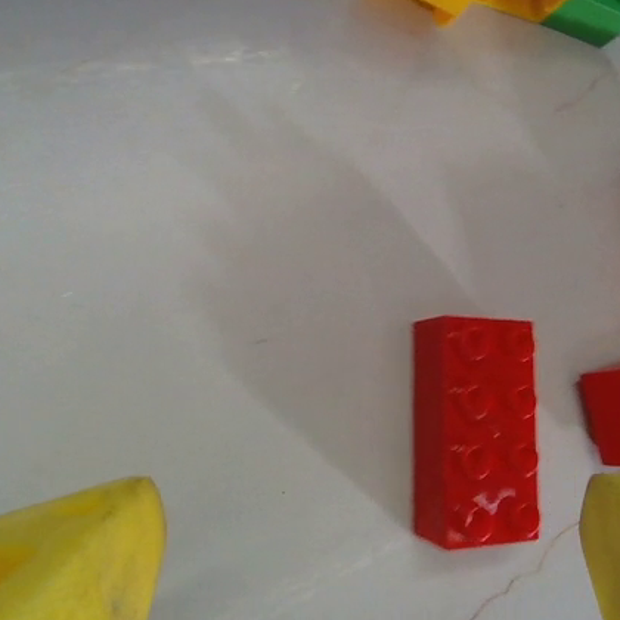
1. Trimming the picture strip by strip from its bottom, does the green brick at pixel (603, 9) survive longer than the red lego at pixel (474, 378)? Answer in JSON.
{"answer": "yes"}
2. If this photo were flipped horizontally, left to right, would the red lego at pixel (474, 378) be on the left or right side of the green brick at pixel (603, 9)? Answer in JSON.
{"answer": "right"}
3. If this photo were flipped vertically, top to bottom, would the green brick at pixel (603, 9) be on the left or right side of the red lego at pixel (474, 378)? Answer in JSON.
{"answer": "right"}
